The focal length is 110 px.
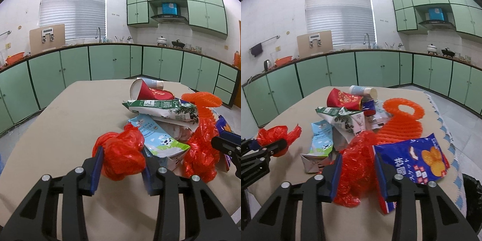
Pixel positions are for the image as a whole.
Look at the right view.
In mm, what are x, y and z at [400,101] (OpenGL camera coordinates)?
(59, 29, -167)

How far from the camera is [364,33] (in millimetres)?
1876

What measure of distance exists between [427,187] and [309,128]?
0.935 ft

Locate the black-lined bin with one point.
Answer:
(473, 200)

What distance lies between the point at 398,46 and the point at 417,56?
67.5 centimetres

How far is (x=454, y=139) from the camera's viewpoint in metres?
0.845

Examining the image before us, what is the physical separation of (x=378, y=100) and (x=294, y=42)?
202.5cm

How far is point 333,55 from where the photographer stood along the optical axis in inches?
54.97

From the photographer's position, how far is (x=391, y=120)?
0.677 ft

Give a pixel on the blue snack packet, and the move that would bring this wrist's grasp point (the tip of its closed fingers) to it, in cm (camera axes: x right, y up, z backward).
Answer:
[414, 159], offset (7.4, -0.9, -1.0)

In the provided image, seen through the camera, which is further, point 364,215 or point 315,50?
point 315,50

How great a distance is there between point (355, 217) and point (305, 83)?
163.8cm

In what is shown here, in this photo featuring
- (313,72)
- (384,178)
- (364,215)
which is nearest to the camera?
(384,178)

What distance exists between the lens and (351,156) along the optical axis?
12.8 cm

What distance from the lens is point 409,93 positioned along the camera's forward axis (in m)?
0.425

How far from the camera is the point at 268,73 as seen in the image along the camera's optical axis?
104.6cm

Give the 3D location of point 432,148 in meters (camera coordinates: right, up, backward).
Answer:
(0.110, -0.041, -0.148)

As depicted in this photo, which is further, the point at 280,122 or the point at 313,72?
the point at 313,72

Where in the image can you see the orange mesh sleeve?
(400,118)

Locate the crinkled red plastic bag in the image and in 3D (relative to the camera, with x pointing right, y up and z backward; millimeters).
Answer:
(358, 163), at (-3, -49, -124)

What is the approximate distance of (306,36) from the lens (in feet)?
3.999
